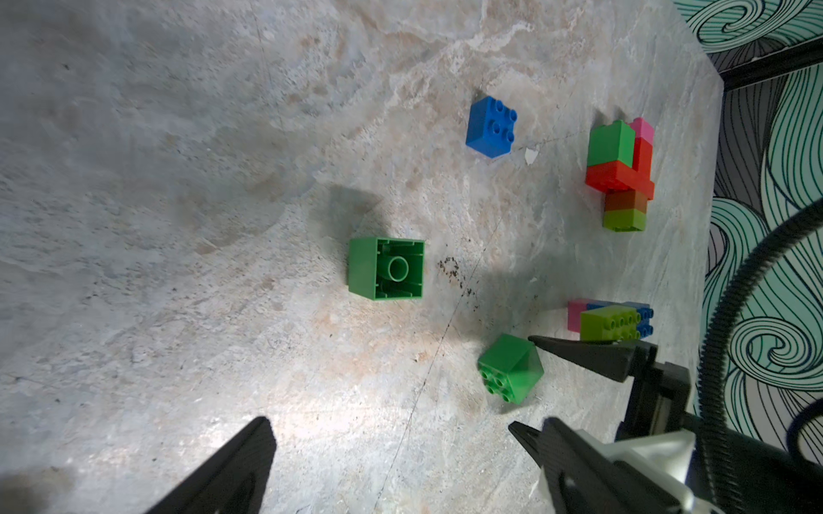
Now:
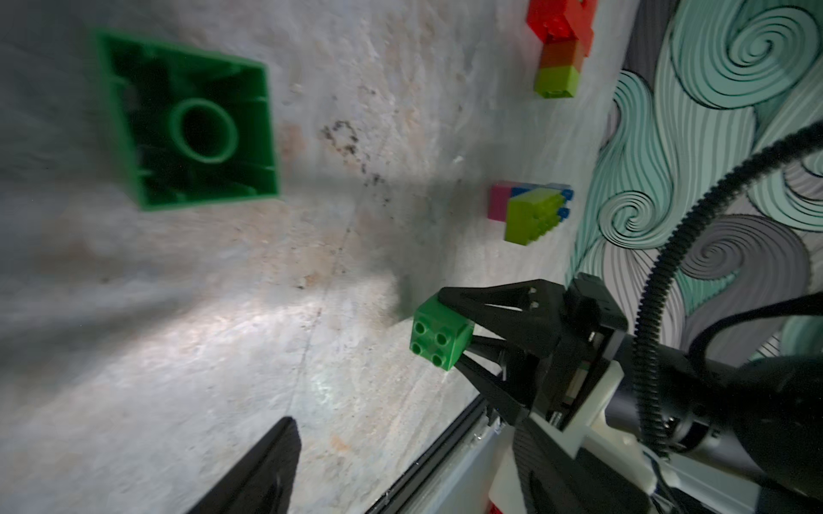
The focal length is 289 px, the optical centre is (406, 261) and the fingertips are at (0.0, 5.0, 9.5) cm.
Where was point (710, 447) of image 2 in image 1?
out of view
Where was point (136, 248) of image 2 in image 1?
[345, 321]
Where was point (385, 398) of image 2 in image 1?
[470, 486]
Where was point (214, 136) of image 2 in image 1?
[400, 270]
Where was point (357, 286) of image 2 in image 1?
[451, 368]
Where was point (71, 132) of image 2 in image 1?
[337, 267]
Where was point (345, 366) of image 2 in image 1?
[438, 436]
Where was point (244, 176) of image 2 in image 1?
[405, 287]
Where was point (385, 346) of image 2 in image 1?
[472, 430]
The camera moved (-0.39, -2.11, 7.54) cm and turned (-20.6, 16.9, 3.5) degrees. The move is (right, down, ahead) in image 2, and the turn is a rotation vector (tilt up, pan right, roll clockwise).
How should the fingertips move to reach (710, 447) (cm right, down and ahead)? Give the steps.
In image 1: out of view, so can't triangulate
Estimated depth: about 16.3 cm
Right of the camera: about 17.2 cm
Down from the camera: about 9.8 cm
From the fingertips = (right, down, depth) - fingertips = (17.2, 9.8, 16.3) - (0.0, 5.0, 9.5) = (17.2, 4.8, 6.8) cm
Would the fingertips close on that exact spot? no
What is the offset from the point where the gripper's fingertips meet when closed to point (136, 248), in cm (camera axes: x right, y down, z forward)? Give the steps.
In image 1: (345, 321)
Lens distortion: small
Without the rotation = (345, 321) rotated by (20.6, -16.9, -3.5) degrees = (249, 223)
Disparity in x = 249 - 136 = 113 px
Pixels from centre = 249 - 406 = -157 px
Depth = (focal length * move right - pixels from centre * move ahead) / disparity = (289 * (-0.39) - (-157) * 7.54) / 113 = (-112.71 - (-1183.78)) / 113 = 1071.07 / 113 = 9.5 cm
Right of the camera = (x - centre x) * depth / focal length = (136 - 406) * 9.5 / 289 = -8.9 cm
Down from the camera = (y - centre y) * depth / focal length = (248 - 261) * 9.5 / 289 = -0.4 cm
From the fingertips = (right, down, depth) - fingertips = (-8.9, -0.4, 9.5) - (0.0, 5.0, 9.5) = (-8.9, -5.4, 0.0) cm
Would the fingertips close on that exact spot? no
